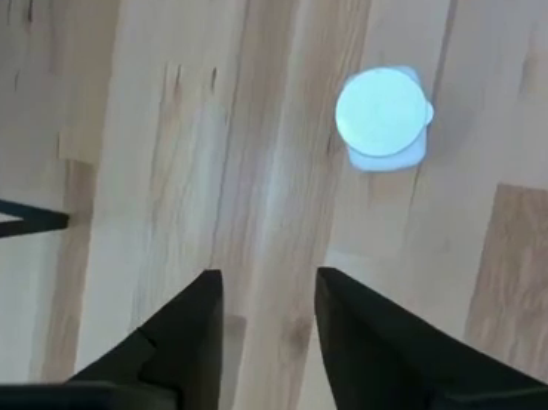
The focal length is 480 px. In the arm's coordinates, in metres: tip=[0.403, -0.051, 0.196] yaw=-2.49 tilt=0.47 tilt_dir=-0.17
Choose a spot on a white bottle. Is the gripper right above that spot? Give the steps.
White bottle: pixel (385, 108)
Where the gripper would land: (347, 234)
Gap right in the image: about 0.025 m
Gap up in the image: about 0.060 m
Image right, in the arm's axes = (cos(yaw), sin(yaw)) = (cos(-2.49), sin(-2.49)) = (-0.795, -0.606)
Image up, in the arm's axes = (-sin(yaw), cos(yaw)) = (0.606, -0.795)
Move = gap right * image right + gap up * image up = 0.025 * (-0.795, -0.606) + 0.060 * (0.606, -0.795) = (0.016, -0.063) m
New position = tip + move = (0.403, -0.051) + (0.016, -0.063) = (0.419, -0.114) m
Distance to move = sqrt(0.016^2 + (-0.063)^2) = 0.065 m
Lined up (within 0.02 m)? 0.065 >= 0.02, so no
